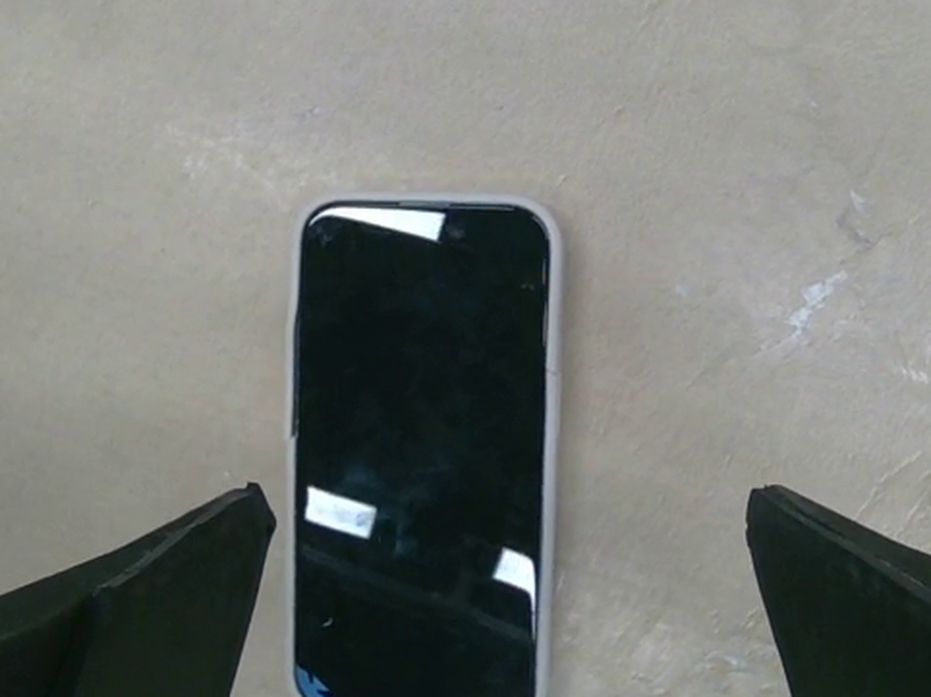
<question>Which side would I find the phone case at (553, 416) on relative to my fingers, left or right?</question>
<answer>right</answer>
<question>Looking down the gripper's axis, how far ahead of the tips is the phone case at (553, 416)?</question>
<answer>5.3 centimeters</answer>
